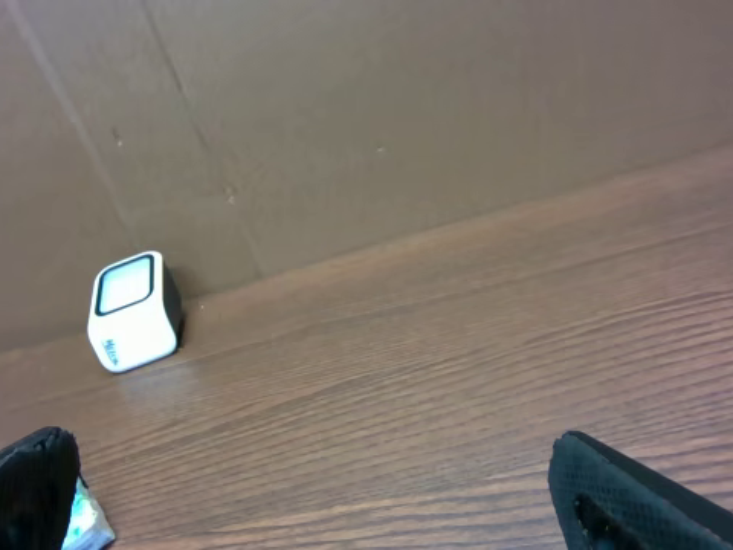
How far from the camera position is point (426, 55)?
533 mm

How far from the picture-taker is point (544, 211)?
0.567 m

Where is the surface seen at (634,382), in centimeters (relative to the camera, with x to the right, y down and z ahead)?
(16.6, 6.7, 32.6)

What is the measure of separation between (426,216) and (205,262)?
0.962 ft

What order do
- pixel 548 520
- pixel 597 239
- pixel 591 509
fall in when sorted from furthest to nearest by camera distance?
1. pixel 597 239
2. pixel 548 520
3. pixel 591 509

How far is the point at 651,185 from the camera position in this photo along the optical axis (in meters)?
0.547

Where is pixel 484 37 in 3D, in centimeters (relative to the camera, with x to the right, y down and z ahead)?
(12.2, -24.7, 52.7)

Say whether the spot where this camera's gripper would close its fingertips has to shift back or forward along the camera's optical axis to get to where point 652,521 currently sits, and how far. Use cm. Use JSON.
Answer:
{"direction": "back", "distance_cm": 2.3}

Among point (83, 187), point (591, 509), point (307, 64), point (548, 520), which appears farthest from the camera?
point (83, 187)

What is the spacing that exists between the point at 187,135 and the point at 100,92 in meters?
0.108

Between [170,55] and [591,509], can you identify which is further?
[170,55]

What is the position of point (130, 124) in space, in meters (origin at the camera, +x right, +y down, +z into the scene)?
(-0.278, -0.177, 0.557)

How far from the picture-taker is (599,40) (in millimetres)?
532

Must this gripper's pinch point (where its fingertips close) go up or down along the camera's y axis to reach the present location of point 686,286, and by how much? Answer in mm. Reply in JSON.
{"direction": "up", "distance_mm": 26}

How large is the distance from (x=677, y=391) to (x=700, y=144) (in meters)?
0.392

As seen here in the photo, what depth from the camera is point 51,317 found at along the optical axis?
0.684 metres

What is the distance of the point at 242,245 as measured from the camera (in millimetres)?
632

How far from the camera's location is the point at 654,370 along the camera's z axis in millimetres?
330

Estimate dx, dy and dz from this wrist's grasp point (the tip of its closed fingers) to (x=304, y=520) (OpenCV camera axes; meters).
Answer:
(-0.028, 0.116, 0.207)

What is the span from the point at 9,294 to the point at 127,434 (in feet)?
1.314

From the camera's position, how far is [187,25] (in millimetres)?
509

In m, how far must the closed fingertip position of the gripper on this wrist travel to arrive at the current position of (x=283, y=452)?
0.283

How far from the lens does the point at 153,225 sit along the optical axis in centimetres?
61.8

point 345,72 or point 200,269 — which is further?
point 200,269

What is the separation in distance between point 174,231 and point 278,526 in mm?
430

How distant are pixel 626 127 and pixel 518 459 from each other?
0.432m

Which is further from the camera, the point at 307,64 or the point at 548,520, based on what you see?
the point at 307,64
